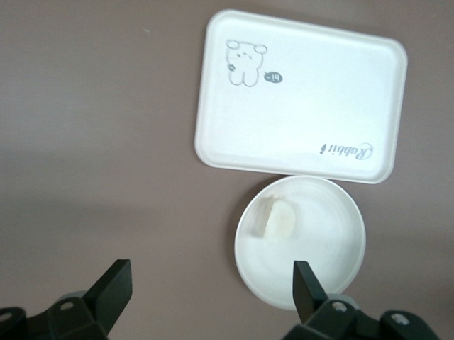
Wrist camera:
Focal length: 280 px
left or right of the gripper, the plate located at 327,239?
Right.

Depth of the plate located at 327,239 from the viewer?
About 16.6 inches.

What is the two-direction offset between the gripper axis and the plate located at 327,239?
Right: 6.3 inches / down: 2.4 inches.

